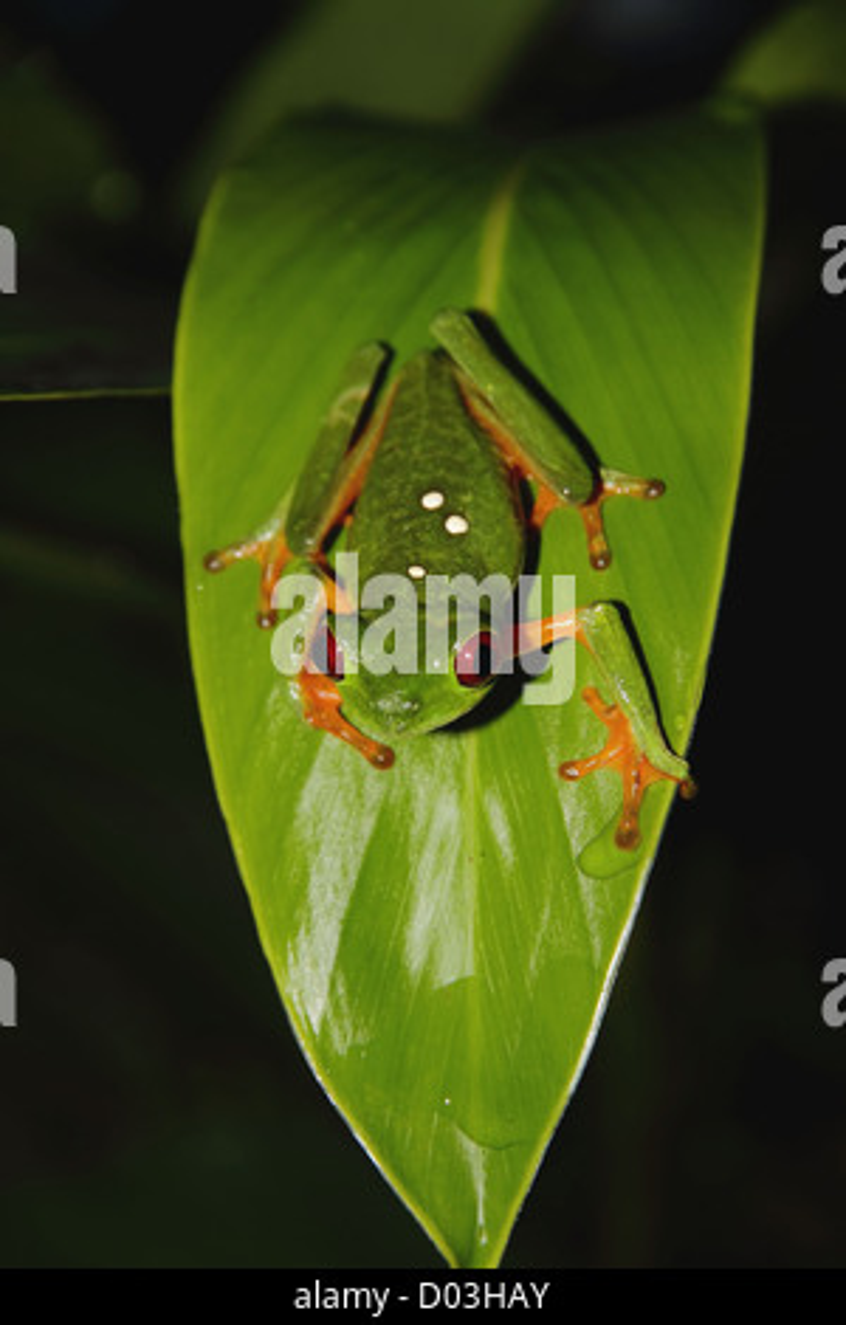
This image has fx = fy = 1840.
[INFO] camera-to-green leaf at (480, 813) distance: 226 millimetres
[INFO] gripper opening for the red-eyed tree frog at (452, 520): 55 millimetres
[INFO] the green leaf at (480, 813)_width: 65 millimetres
